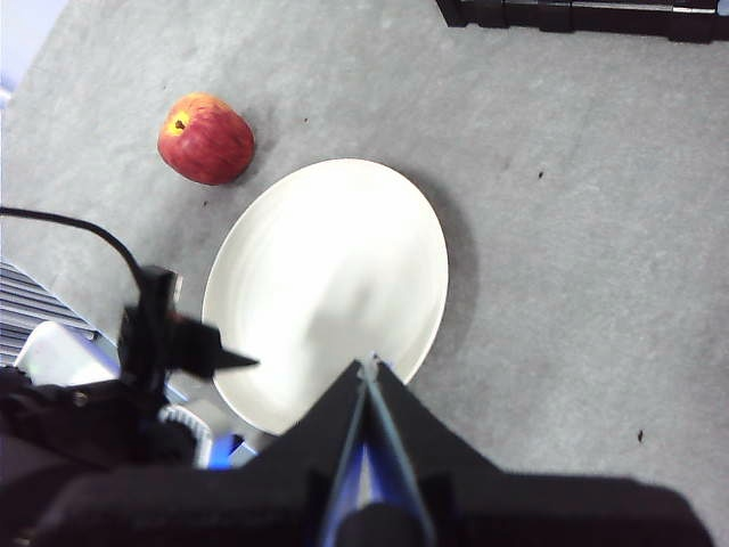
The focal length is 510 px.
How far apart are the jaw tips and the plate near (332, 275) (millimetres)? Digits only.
257
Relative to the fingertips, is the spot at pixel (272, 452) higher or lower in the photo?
lower
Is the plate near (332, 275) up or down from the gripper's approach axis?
down
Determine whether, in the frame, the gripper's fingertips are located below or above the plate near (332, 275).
below
